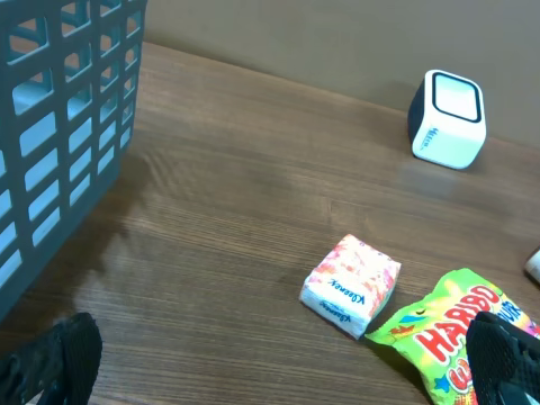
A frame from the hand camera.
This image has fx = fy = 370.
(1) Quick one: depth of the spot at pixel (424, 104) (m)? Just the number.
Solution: 0.481
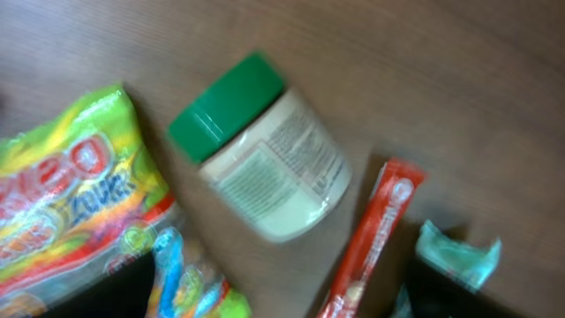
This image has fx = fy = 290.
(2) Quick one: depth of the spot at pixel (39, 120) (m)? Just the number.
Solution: 0.167
